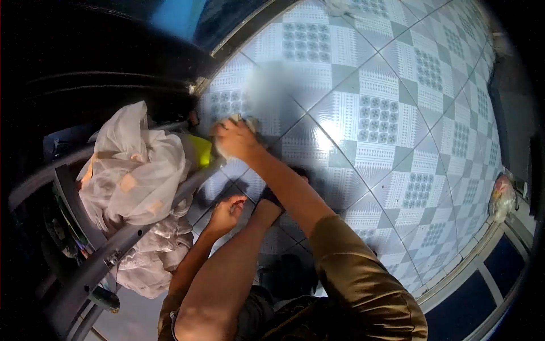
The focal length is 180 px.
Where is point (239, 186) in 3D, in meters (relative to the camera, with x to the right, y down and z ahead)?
(-0.115, 0.036, 0.557)

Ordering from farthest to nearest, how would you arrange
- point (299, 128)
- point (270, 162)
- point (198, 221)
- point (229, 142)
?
point (198, 221) > point (299, 128) > point (229, 142) > point (270, 162)

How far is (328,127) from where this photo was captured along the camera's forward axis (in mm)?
458

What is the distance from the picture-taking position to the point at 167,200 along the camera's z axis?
211 millimetres

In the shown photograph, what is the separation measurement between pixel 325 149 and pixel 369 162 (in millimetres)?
145

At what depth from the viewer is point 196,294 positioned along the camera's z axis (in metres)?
0.207

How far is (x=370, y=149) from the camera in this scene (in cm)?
45.9

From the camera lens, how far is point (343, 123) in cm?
44.7

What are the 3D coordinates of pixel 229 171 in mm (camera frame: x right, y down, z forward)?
(-143, -12, 539)

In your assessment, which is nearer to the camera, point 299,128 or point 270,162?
point 270,162

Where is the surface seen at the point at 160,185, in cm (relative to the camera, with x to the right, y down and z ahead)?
(-14.8, 1.3, 19.0)

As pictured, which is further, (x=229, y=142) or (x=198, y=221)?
(x=198, y=221)

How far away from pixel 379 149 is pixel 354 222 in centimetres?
26.0

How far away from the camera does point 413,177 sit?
1.519ft

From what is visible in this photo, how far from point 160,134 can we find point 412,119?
2.066ft

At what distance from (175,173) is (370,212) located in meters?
0.571

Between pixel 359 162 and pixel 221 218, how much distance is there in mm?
408

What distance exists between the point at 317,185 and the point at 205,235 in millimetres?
343

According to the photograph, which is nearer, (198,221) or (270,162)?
(270,162)

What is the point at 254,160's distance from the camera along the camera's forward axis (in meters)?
0.393

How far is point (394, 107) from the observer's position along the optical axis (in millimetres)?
404

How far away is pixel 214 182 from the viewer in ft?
1.820

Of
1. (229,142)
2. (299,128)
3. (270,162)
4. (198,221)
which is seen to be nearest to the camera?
(270,162)
